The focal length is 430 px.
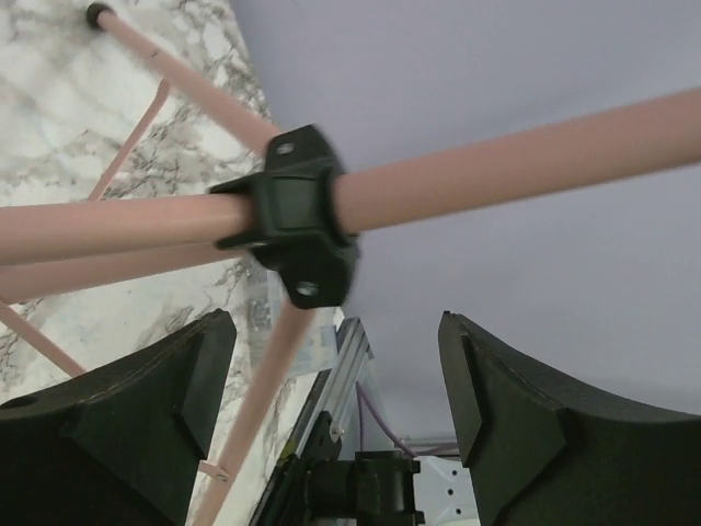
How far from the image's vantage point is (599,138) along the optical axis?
0.111 meters

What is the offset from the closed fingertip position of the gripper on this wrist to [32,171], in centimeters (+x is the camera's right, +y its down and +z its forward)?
(-20.1, -8.1, 12.5)

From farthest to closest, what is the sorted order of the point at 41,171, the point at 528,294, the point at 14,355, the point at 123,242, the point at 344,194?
the point at 528,294, the point at 41,171, the point at 14,355, the point at 344,194, the point at 123,242

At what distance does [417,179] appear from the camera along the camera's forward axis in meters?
0.125

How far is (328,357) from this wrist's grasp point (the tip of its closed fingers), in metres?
0.415

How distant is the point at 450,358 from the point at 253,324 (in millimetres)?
364

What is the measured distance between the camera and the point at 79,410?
67 mm

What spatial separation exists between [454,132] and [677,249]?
0.338 meters

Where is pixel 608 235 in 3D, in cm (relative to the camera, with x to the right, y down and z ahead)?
(35.0, -4.6, 58.6)

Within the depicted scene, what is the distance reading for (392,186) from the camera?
127 mm

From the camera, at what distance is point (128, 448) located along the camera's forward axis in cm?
8.1

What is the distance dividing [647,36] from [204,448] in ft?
1.997

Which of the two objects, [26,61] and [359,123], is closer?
[26,61]

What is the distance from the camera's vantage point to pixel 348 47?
568 mm

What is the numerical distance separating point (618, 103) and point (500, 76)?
0.146 meters

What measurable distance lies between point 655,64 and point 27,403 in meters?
0.638

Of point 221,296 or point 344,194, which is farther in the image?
point 221,296

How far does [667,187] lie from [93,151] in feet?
2.082

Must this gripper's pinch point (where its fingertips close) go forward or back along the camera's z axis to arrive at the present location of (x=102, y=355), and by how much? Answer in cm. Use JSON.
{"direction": "forward", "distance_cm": 15.0}

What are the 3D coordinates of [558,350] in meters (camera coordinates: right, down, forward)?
(0.328, 0.131, 0.686)

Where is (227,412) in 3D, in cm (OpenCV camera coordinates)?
(-12.2, 13.9, 41.3)

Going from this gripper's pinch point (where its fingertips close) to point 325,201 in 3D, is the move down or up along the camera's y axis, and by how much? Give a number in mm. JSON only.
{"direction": "up", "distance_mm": 39}

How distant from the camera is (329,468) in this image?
502 millimetres

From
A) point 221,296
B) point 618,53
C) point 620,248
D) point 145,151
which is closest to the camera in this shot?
point 145,151

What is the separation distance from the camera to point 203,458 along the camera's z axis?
0.122 metres

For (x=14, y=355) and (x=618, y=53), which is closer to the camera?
(x=14, y=355)

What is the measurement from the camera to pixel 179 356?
104mm
